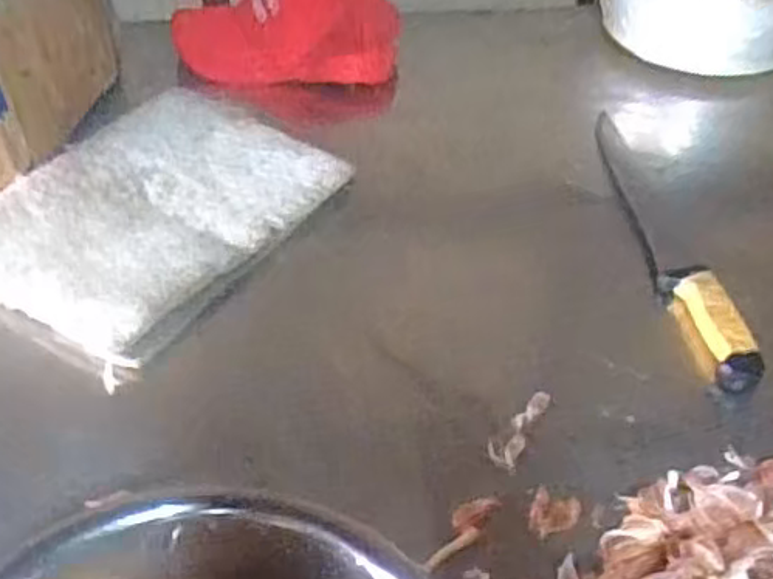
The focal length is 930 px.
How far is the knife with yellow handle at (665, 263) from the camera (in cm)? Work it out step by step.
Edges: (594, 133), (755, 387)
Actual size: about 28.9 cm
Apparent size = sqrt((755 - 594)^2 + (387 - 133)^2) = 301 px
Depth = focal length * actual size / apparent size = 930 * 28.9 / 301 = 89.3 cm
